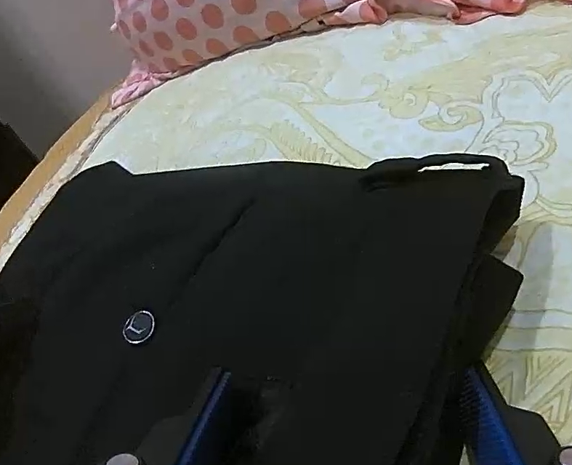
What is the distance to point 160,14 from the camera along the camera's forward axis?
0.452 m

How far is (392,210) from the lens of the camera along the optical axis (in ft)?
0.461

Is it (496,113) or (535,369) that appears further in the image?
(496,113)

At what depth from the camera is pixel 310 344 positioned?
0.121 meters

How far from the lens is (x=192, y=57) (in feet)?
1.581

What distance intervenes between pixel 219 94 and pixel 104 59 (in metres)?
0.550

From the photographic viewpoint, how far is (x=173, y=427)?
0.090 metres

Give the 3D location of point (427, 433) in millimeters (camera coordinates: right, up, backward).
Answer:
(30, -45, -89)

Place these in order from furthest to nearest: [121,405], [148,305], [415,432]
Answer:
[148,305], [121,405], [415,432]

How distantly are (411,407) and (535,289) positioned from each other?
6.2 centimetres

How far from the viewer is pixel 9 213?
21.71 inches

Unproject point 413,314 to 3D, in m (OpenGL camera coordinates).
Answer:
(0.032, -0.020, -0.107)

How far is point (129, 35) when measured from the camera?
1.664ft

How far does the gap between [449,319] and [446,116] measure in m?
0.134

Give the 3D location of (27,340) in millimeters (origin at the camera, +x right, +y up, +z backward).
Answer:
(-136, -52, -200)

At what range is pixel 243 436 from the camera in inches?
4.26

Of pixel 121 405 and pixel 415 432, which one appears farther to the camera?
pixel 121 405

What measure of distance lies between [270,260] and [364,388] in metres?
0.067

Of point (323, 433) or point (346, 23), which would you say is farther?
point (346, 23)

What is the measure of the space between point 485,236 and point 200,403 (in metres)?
0.086

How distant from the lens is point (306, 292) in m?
0.137

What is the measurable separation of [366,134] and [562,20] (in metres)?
0.149

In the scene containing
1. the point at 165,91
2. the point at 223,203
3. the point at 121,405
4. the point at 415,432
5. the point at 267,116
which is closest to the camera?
the point at 415,432
